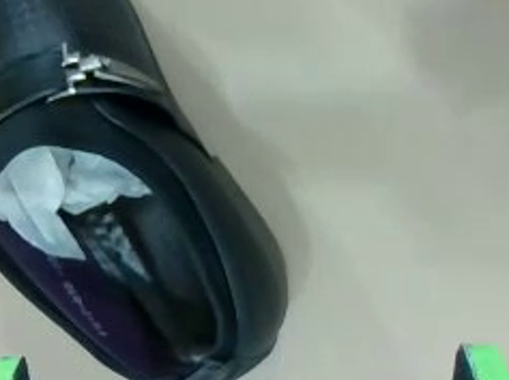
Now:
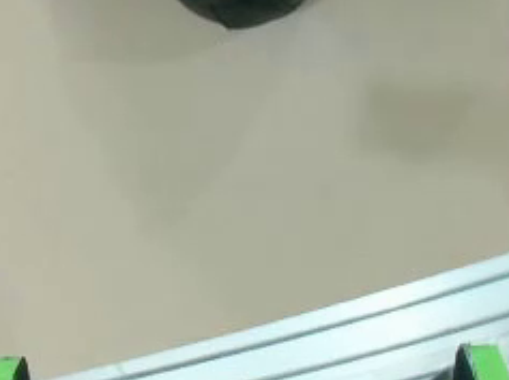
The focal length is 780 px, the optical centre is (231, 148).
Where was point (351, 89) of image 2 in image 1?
[360, 377]
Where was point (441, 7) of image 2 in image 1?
[434, 267]
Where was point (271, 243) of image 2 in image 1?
out of view
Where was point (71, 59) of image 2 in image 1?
out of view
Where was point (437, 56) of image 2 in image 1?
[443, 319]
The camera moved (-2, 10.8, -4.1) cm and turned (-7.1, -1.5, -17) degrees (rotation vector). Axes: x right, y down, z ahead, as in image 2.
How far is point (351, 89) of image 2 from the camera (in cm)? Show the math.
Match in image 1: (360, 377)
Lens distortion: too large to triangulate
Depth by eye ≈ 39.8 cm
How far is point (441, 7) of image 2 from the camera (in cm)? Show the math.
Match in image 1: (434, 267)
Lens distortion: too large to triangulate
Depth by eye ≈ 37.9 cm
